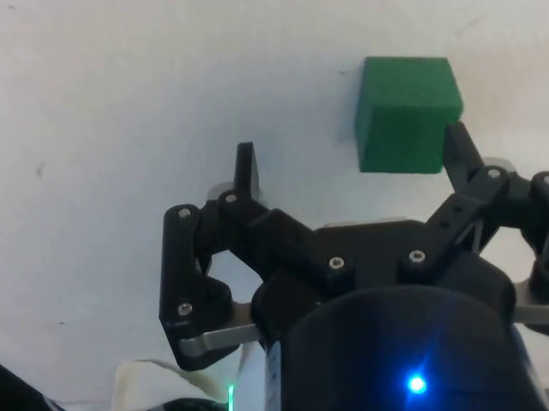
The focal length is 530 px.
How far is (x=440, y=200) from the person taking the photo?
0.401m

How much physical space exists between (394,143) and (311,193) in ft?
0.354

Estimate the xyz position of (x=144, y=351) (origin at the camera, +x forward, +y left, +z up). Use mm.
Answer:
(577, 140, -158)

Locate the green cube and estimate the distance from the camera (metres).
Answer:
[406, 111], 0.289 metres

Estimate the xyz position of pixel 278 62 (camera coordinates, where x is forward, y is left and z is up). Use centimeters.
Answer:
(32.4, -0.3, 8.6)

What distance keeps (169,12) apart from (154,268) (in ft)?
0.788

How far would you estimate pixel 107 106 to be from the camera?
351mm

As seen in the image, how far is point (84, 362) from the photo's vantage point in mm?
597

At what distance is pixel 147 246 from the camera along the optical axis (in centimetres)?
45.1

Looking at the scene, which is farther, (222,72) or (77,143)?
(77,143)

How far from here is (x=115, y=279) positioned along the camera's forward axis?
48.5cm

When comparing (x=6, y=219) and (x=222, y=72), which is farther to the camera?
(x=6, y=219)

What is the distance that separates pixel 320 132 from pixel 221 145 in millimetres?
69

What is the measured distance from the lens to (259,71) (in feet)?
1.080

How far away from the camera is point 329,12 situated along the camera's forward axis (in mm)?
302

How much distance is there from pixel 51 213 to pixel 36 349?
0.231 meters

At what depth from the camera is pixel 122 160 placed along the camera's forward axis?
0.383 metres

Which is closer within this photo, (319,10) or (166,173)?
(319,10)
